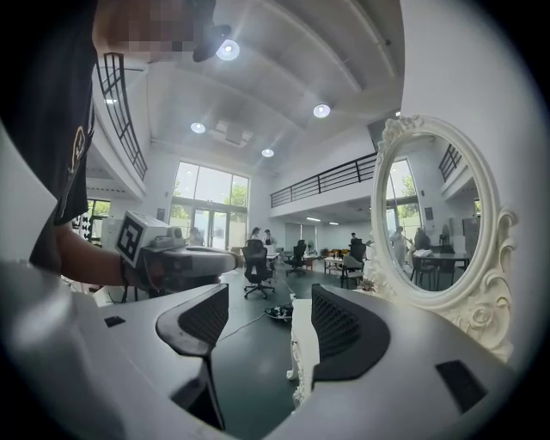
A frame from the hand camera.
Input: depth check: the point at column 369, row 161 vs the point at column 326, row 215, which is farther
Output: point at column 326, row 215
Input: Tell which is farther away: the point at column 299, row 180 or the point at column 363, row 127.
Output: point at column 299, row 180
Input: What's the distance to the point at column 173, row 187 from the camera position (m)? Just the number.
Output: 4.05
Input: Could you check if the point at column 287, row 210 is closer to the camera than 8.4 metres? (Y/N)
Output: Y.
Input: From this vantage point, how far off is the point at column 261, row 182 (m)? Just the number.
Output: 6.36
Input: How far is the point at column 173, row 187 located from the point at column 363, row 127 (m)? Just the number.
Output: 7.23
